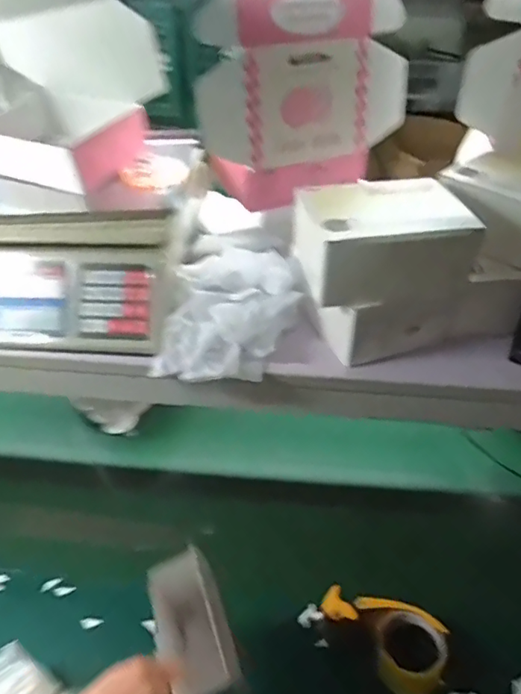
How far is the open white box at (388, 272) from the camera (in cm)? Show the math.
Endpoints: (291, 246), (481, 246)
Physical size ≈ 19.1 cm
Apparent size = 481 - 291 = 190 px
Focal length ≈ 530 px
Distance from the camera = focal length * physical size / apparent size = 530 * 19.1 / 190 = 53.3 cm
